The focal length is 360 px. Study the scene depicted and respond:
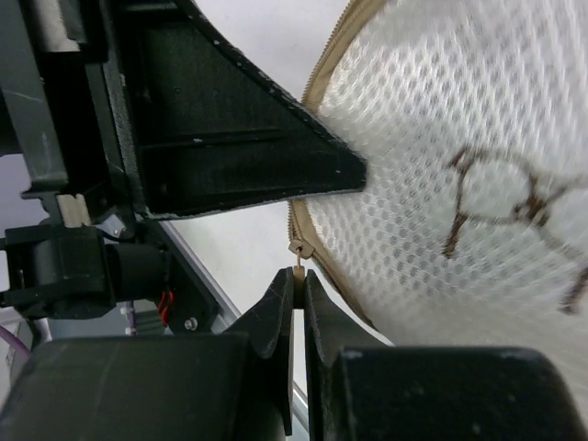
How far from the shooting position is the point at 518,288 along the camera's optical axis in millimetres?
115

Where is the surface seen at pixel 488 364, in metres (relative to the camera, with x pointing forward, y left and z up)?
(0.032, -0.017, -0.012)

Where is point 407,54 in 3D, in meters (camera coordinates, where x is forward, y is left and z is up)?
(0.115, -0.034, 0.055)

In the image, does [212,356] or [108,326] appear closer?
[212,356]

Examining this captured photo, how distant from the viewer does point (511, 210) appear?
11.3cm

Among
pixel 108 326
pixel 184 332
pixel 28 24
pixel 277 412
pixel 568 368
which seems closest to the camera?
pixel 277 412

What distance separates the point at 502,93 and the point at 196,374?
0.112 meters

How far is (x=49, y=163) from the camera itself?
3.82 inches

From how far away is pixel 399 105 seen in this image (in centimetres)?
12.2

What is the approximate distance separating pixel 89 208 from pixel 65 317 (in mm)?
273

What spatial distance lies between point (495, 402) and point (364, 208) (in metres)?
0.111

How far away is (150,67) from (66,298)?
0.850 ft

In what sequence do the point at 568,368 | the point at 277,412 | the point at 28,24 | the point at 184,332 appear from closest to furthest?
the point at 277,412, the point at 28,24, the point at 568,368, the point at 184,332

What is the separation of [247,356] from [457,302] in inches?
4.25

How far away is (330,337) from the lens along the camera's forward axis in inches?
3.08

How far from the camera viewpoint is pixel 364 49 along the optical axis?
0.123 metres

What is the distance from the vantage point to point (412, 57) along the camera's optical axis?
115mm

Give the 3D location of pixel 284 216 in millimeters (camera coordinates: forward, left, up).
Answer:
(321, 15, 9)

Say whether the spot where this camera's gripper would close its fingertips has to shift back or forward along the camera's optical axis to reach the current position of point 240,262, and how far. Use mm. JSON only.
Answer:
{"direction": "forward", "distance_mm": 205}

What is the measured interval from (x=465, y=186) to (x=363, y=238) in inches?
1.59

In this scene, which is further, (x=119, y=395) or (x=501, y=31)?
(x=501, y=31)

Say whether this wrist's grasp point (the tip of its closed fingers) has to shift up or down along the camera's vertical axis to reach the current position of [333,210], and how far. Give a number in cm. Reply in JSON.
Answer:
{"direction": "up", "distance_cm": 2.4}

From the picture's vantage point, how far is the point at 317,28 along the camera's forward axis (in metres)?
0.305

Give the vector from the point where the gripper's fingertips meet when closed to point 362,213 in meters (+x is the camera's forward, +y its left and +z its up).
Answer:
(-0.011, -0.025, 0.023)

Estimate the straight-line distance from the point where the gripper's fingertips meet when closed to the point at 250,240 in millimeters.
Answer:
203

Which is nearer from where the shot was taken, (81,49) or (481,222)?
(81,49)

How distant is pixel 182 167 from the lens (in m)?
0.124
